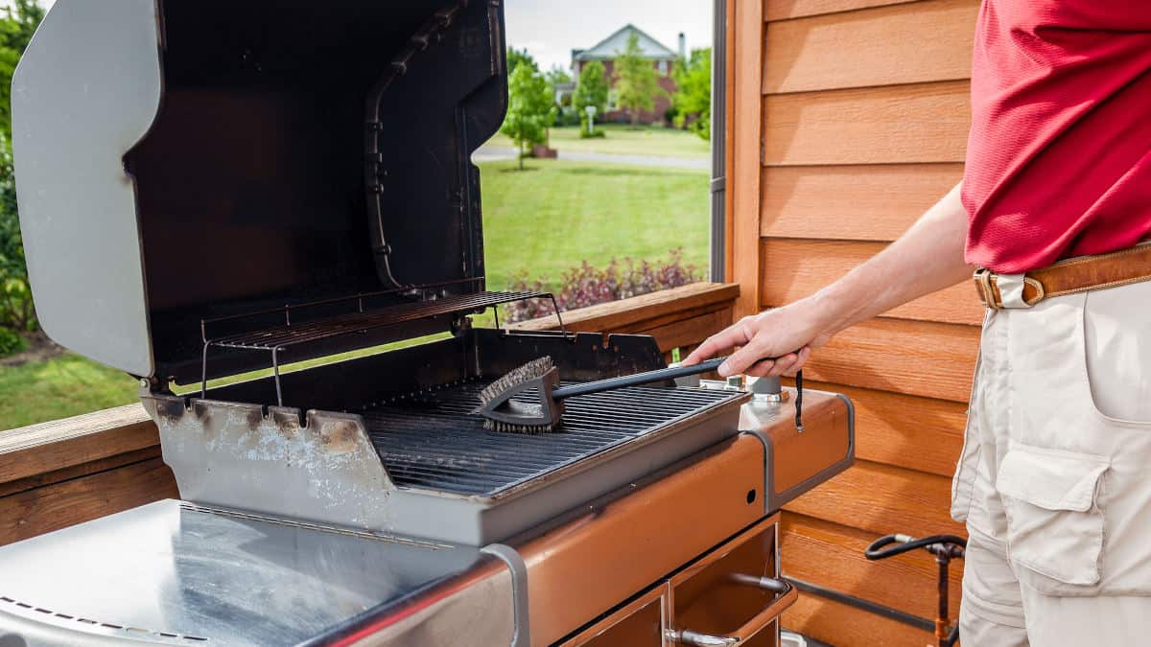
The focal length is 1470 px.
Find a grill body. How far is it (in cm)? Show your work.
Location: (436, 440)
Edge pixels: (165, 458), (736, 417)
Span in the image = sqrt((736 - 165)**2 + (458 - 417)**2) = 572 px
Physical span ~ 65.3 cm
Distance = focal length * physical span / span in the image = 1470 * 65.3 / 572 = 167.8 cm
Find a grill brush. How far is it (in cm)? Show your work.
Location: (556, 394)
Edge pixels: (476, 410), (721, 361)
Span in the image = sqrt((721 - 476)**2 + (410 - 361)**2) = 250 px
Physical span ~ 30.8 cm
Distance = focal length * physical span / span in the image = 1470 * 30.8 / 250 = 181.1 cm
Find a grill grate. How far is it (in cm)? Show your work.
Location: (512, 459)
Edge pixels: (378, 450), (737, 394)
Span in the image = sqrt((737 - 378)**2 + (450 - 394)**2) = 363 px
Physical span ~ 43.7 cm
Distance = focal length * physical span / span in the image = 1470 * 43.7 / 363 = 177.0 cm
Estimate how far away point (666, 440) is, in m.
1.74
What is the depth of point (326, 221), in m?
2.06
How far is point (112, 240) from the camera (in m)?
1.66
